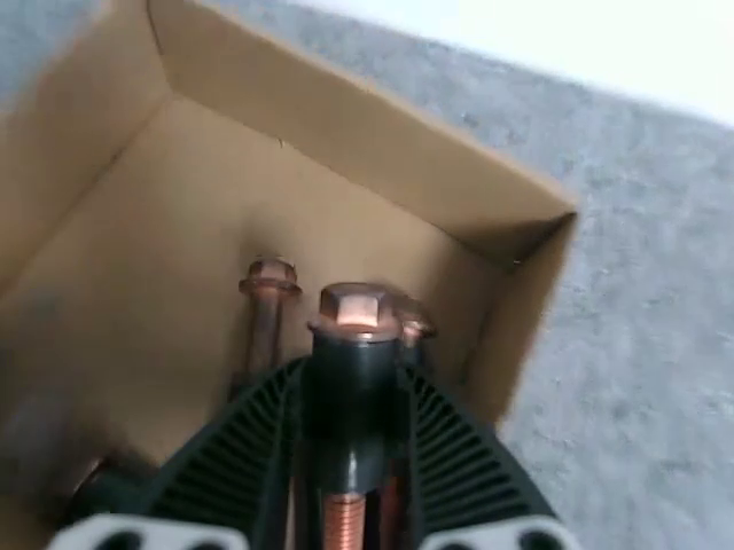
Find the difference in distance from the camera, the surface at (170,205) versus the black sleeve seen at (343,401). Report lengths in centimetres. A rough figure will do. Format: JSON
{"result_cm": 8}
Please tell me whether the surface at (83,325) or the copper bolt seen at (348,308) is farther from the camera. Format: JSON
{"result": "surface at (83,325)"}
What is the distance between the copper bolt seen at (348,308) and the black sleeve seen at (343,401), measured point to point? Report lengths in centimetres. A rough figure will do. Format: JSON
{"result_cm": 2}
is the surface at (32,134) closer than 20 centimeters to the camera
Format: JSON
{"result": true}
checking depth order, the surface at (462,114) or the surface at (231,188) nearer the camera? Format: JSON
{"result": "surface at (231,188)"}
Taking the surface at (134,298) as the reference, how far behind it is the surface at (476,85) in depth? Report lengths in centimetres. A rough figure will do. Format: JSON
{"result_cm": 6}
